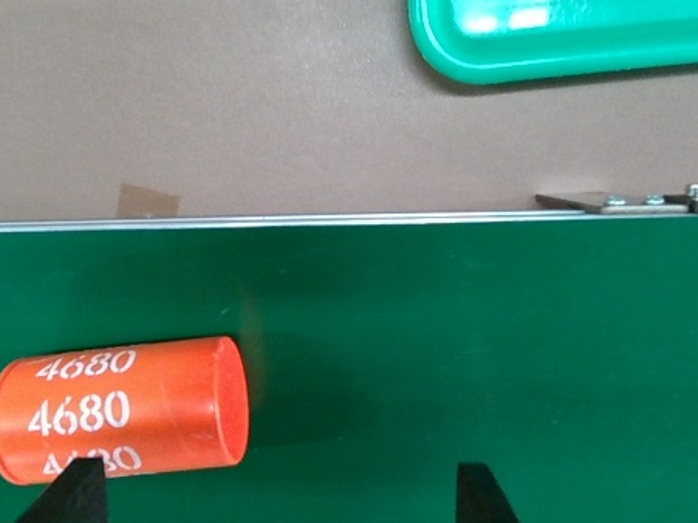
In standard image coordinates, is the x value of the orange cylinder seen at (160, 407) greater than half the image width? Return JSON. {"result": "no"}
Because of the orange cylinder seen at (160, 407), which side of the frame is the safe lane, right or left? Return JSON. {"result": "right"}
